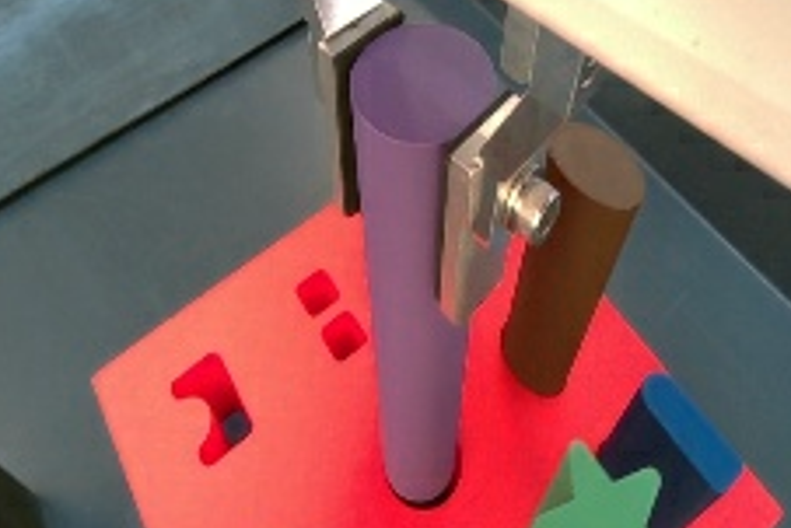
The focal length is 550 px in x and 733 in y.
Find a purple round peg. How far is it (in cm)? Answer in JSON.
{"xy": [414, 89], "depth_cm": 11.9}
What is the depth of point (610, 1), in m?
0.062
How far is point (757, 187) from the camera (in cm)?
33.0
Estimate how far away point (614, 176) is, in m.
0.179
